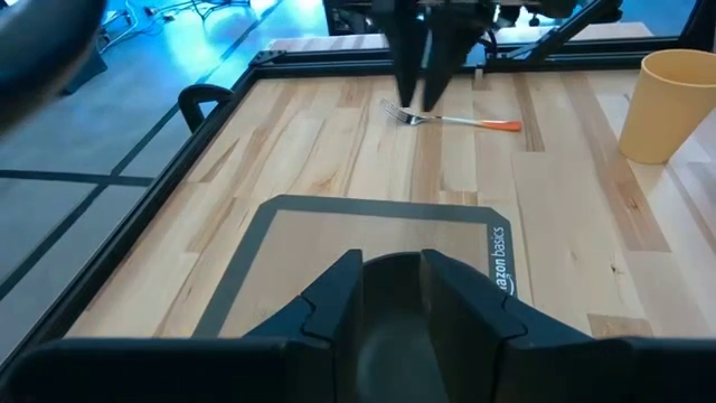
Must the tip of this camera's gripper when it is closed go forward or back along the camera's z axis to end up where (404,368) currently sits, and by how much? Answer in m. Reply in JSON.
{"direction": "forward", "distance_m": 0.177}

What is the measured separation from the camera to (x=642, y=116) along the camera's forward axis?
396mm

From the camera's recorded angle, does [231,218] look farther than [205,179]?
No

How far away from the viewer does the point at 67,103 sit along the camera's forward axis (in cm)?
274.2

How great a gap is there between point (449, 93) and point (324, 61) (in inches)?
10.54

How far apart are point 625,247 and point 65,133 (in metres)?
3.109

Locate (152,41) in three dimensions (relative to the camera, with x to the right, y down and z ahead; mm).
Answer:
(-1999, -1569, 3454)

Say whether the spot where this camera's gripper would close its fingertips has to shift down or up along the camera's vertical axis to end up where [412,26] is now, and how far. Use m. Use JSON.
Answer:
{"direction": "up", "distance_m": 0.154}

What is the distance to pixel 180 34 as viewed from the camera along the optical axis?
350.4 cm

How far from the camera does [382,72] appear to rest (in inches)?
25.84

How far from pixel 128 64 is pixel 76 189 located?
1737 millimetres

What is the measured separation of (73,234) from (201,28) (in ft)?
8.576

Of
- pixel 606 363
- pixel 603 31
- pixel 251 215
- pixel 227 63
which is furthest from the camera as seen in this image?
pixel 227 63

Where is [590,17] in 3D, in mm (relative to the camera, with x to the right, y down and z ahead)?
(343, -280, 535)

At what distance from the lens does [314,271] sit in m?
0.381

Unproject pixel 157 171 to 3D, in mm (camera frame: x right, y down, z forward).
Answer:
(-1120, -183, 1985)

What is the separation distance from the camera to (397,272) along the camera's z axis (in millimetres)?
294

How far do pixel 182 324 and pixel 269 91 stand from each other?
0.453 m

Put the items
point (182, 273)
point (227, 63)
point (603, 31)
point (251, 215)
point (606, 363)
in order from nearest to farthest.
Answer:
point (606, 363), point (182, 273), point (251, 215), point (603, 31), point (227, 63)

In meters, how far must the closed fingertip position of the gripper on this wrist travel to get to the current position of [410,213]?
0.313

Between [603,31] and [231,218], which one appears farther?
[603,31]

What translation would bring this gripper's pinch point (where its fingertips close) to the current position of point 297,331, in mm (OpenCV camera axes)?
(-21, 2, -49)

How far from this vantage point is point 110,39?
3490 mm

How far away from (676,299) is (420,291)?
22.6 cm

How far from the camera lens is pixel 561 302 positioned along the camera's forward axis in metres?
0.323

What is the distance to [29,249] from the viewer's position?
1.675m

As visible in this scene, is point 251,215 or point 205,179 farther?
point 205,179
